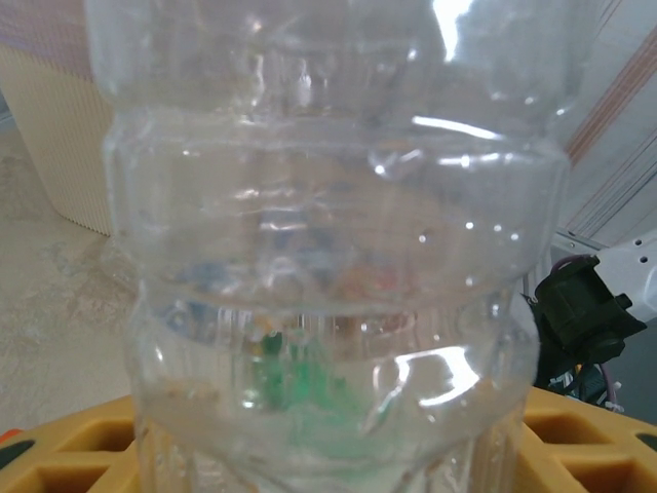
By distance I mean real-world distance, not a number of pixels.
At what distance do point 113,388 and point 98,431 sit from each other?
33.1cm

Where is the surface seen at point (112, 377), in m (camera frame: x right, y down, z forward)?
(-0.191, 0.120, 0.358)

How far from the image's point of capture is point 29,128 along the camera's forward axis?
14.81 inches

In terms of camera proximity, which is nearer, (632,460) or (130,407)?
(632,460)

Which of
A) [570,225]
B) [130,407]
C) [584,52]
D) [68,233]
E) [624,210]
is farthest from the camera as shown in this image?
[570,225]

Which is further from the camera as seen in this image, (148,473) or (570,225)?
(570,225)

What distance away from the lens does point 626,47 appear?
0.52 m

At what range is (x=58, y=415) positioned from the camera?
1.075 feet

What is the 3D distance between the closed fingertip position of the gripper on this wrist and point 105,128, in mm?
343

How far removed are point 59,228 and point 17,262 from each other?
0.186 ft

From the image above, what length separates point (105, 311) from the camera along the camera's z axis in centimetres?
39.9

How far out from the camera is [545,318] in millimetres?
421

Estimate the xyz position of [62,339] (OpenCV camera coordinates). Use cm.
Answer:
(-24.5, 8.9, 37.0)

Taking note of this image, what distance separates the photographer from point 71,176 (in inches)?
15.95

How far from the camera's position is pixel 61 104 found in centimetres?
33.8

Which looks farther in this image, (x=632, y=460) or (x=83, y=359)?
(x=83, y=359)

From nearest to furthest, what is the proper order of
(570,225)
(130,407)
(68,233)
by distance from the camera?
(130,407) → (68,233) → (570,225)

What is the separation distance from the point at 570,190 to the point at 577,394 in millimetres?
342

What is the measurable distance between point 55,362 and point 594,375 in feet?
1.94

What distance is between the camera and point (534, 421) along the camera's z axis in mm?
70

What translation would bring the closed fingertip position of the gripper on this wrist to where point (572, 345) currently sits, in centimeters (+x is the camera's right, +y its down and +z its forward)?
(24.5, 6.6, 29.9)

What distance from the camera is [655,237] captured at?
0.35 meters

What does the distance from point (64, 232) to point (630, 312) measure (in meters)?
0.58

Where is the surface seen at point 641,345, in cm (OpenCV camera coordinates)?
(45.0, 14.4, 56.2)

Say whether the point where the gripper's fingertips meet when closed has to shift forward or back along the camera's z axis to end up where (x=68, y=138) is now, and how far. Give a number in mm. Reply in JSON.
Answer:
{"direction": "forward", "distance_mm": 272}

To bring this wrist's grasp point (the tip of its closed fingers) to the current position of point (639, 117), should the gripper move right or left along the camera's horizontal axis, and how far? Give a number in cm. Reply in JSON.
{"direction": "right", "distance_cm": 44.5}

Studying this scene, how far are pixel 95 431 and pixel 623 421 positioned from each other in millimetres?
90
